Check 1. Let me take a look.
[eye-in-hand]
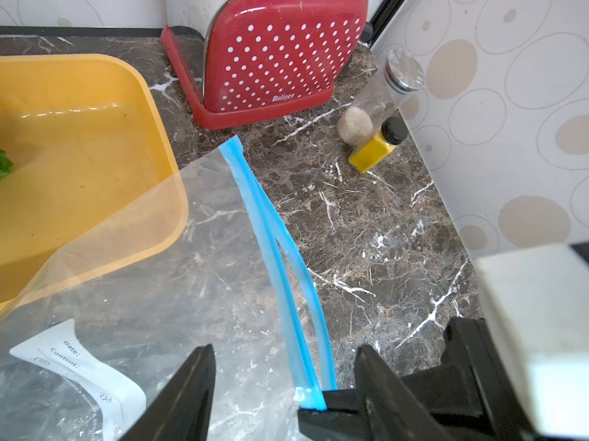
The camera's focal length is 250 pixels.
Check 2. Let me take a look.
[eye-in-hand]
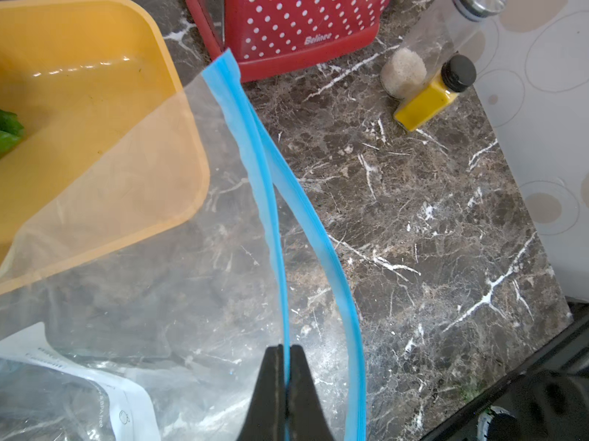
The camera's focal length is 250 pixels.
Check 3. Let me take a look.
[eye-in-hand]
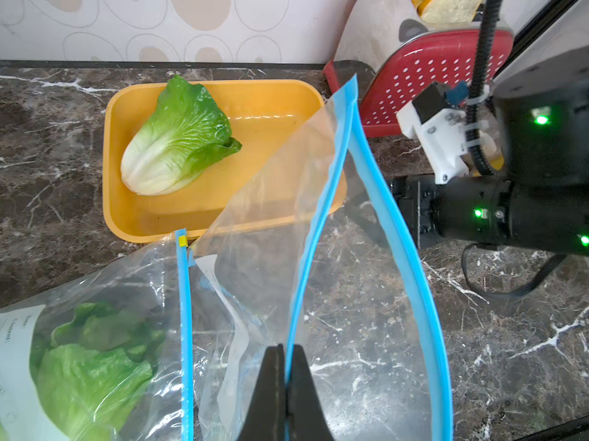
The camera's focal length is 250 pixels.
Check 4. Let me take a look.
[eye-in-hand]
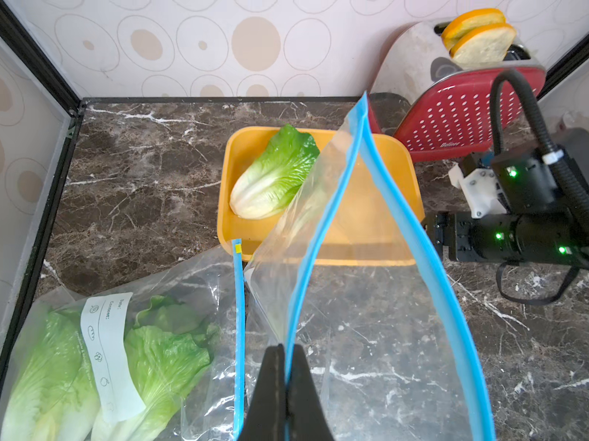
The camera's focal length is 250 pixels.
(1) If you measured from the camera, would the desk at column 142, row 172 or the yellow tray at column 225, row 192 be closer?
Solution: yellow tray
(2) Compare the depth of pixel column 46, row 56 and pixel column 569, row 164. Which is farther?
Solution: pixel column 46, row 56
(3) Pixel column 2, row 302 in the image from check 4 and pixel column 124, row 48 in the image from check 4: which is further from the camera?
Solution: pixel column 124, row 48 in the image from check 4
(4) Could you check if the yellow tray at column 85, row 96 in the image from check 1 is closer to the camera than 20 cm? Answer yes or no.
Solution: No.
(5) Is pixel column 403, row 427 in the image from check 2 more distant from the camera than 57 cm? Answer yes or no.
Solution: No.
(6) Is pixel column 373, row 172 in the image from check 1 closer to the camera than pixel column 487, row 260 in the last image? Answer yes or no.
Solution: No.
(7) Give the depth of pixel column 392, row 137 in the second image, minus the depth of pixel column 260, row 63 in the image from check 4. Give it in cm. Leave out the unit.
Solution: -14.5
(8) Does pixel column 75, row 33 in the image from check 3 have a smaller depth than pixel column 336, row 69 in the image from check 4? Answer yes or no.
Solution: Yes.
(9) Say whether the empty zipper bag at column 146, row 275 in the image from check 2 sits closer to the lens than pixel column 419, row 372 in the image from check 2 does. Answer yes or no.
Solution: Yes.
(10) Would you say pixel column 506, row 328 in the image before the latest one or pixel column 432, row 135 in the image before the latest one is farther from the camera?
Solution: pixel column 506, row 328 in the image before the latest one
